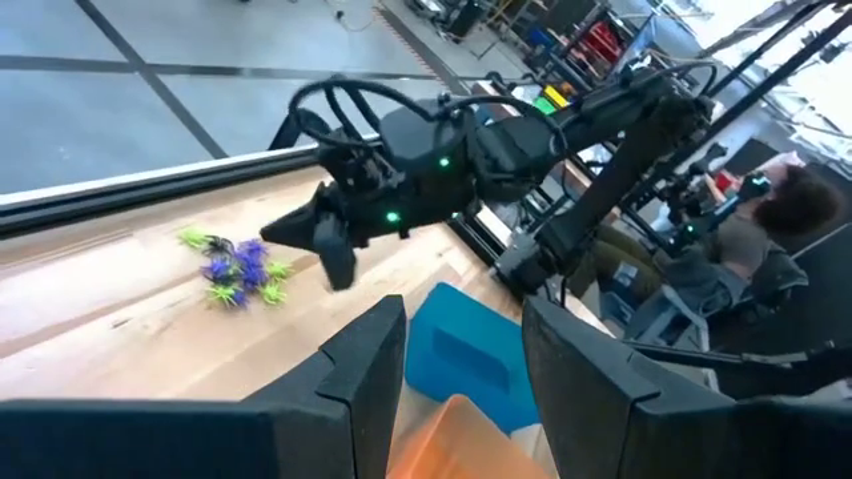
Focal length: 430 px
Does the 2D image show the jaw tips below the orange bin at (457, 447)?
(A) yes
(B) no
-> (B) no
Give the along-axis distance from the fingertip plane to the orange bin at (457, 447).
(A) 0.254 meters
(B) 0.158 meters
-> (A) 0.254 meters
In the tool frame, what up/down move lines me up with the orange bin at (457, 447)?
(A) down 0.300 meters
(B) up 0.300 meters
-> (A) down 0.300 meters
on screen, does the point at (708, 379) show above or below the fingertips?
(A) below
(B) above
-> (A) below
